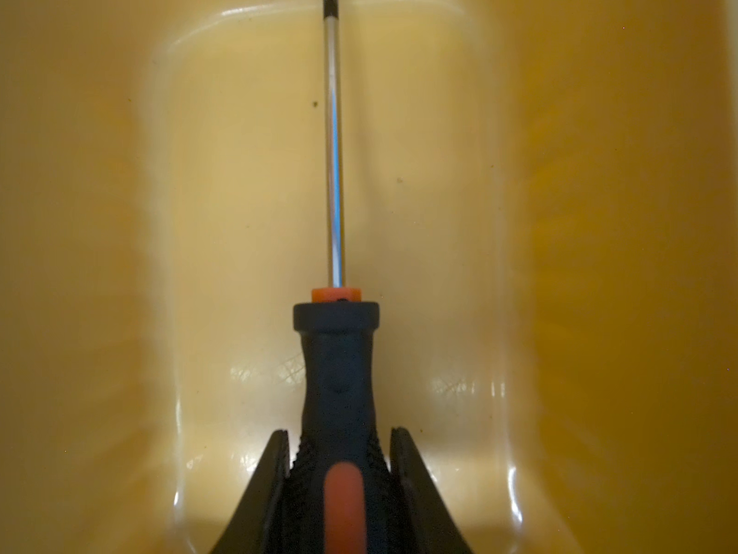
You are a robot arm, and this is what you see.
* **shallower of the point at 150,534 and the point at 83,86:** the point at 83,86
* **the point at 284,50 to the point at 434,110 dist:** 6 centimeters
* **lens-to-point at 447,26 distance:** 11 centimeters
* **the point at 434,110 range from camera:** 11 centimeters
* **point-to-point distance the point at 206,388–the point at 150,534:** 5 centimeters
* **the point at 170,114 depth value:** 12 centimeters
